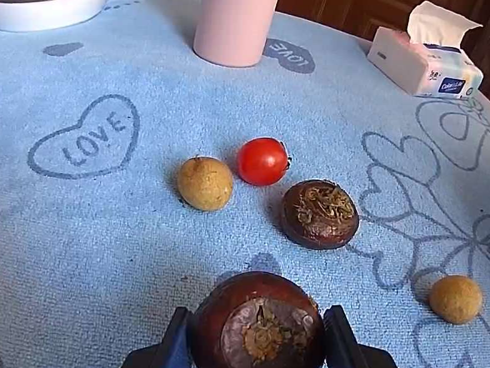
On which side should I place a label so it stays clear of the tissue pack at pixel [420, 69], left or right? Left.
Sweeping the tan fruit at pixel [205, 181] away from the tissue pack means moving it which way in the image, left or right? Left.
